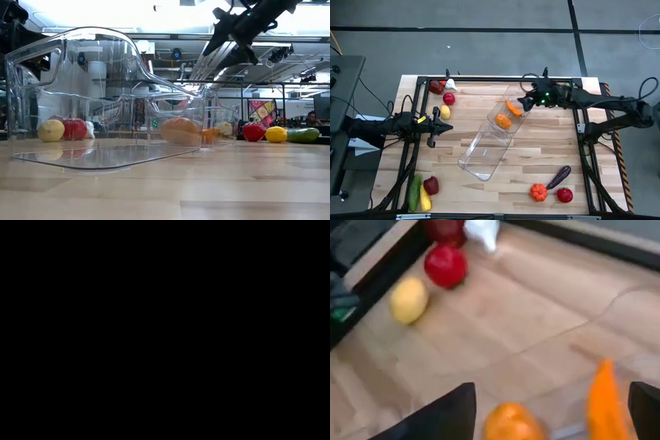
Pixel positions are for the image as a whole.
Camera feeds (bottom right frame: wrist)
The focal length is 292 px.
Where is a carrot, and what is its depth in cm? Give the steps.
Pixel: (607, 425)
Edge pixels: (587, 427), (624, 421)
Apparent size = sqrt((624 - 587)**2 + (427 - 421)**2) = 37 px
Physical size ~ 3.4 cm
Distance = focal length * physical size / apparent size = 292 * 3.4 / 37 = 26.8 cm
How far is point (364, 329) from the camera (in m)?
0.55
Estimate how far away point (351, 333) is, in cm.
55.8
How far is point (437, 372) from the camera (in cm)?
42.7
